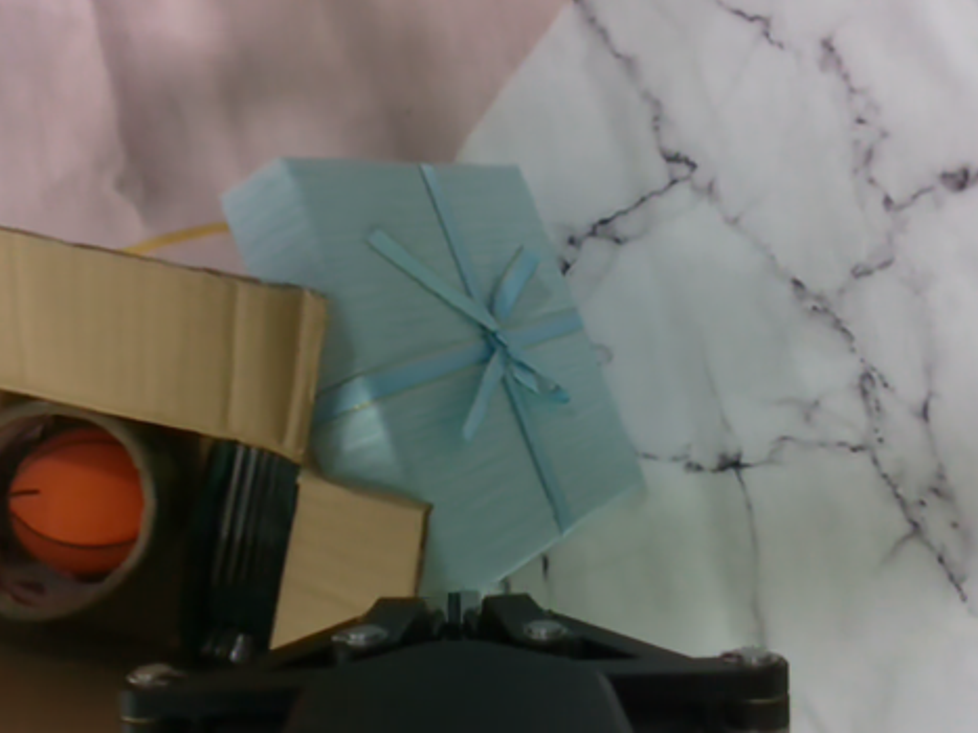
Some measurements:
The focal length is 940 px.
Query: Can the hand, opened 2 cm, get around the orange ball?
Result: no
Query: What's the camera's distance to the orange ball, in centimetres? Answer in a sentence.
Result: The orange ball lies at roughly 37.5 cm from the camera.
